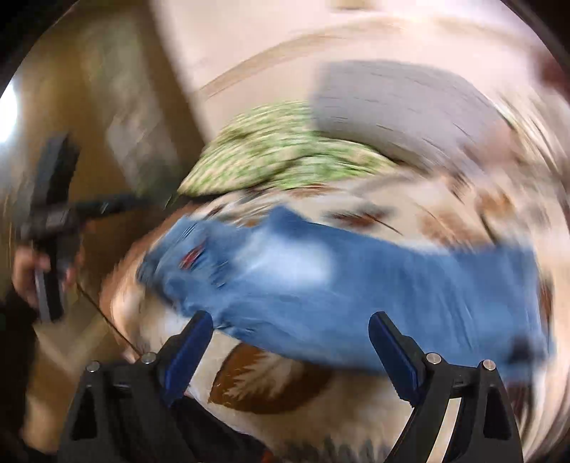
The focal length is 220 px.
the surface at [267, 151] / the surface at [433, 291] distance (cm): 56.5
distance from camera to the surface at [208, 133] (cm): 116.4
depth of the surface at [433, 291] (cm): 20.5
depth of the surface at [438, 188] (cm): 39.0
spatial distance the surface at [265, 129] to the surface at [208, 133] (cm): 72.3
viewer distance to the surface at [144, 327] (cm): 31.6
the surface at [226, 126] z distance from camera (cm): 72.4
